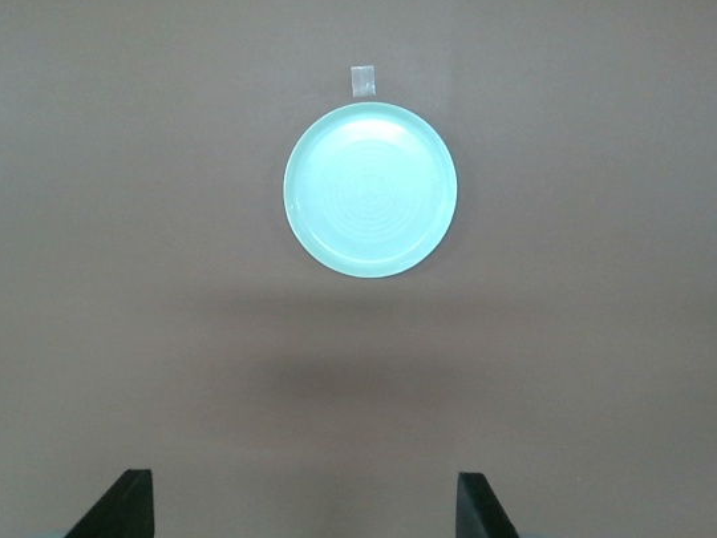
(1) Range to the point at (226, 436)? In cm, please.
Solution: Approximately 62.1 cm.
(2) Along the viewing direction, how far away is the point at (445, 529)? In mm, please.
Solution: The depth is 634 mm.
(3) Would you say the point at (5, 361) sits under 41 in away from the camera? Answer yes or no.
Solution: yes
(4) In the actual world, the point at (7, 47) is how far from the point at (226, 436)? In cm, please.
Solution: It comes to 49.9 cm.
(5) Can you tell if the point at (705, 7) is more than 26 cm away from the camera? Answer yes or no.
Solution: yes
